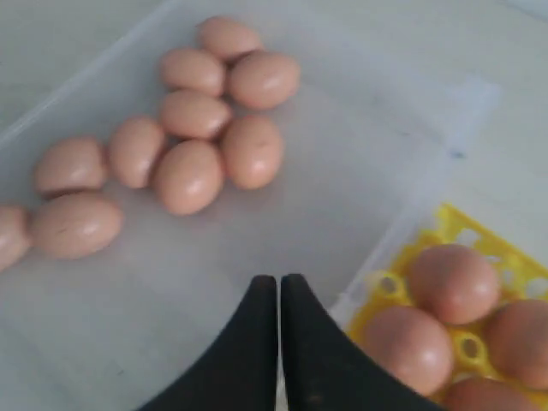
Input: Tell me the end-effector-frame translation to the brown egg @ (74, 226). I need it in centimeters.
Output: 12.5 cm left; 4.3 cm down; 14.5 cm forward
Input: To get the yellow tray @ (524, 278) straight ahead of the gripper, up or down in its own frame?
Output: down
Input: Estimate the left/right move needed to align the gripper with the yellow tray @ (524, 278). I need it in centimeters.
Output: 15.1 cm right
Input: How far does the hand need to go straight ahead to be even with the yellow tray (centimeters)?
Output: 11.9 cm
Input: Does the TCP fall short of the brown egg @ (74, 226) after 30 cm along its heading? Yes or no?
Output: no
